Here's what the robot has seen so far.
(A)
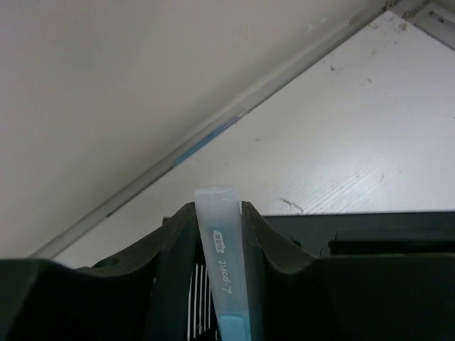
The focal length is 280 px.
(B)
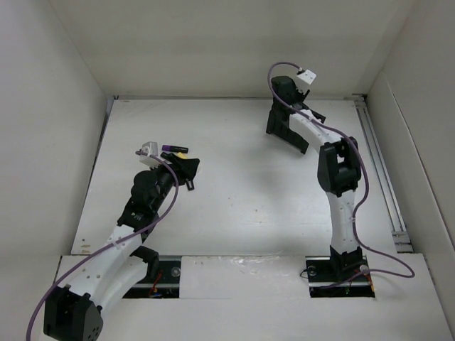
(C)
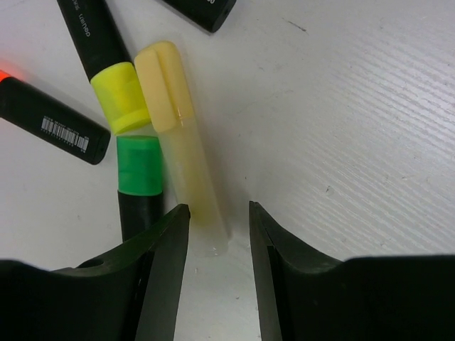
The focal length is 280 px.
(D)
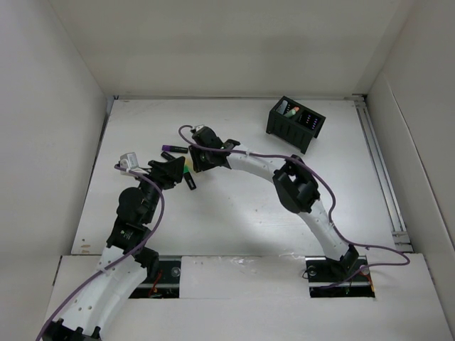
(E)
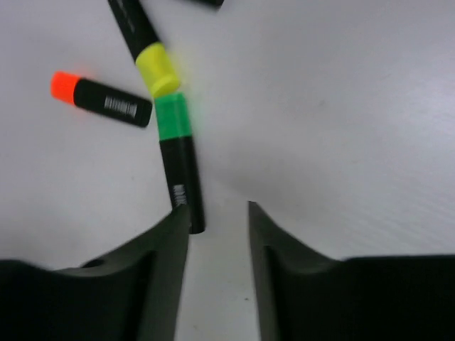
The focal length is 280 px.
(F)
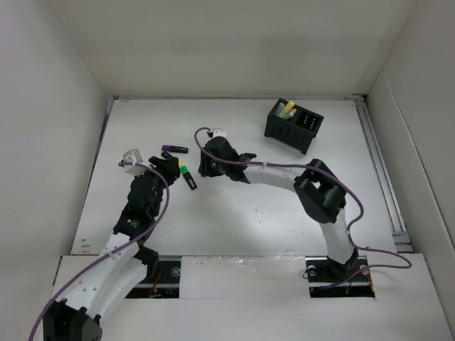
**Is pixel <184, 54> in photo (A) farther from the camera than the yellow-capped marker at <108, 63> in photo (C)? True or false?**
True

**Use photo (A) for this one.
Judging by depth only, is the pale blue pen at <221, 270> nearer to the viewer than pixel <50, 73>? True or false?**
True

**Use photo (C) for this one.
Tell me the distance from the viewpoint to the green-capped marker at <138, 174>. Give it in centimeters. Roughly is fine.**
15 cm

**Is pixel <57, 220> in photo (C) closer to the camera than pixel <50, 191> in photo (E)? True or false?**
True

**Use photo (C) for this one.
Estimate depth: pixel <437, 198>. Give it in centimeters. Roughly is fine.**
13 cm

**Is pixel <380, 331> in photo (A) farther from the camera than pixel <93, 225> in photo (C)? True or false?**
False

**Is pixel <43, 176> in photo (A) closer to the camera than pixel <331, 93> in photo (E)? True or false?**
False

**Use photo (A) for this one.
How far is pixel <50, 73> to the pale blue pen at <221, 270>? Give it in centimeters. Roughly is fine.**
18 cm

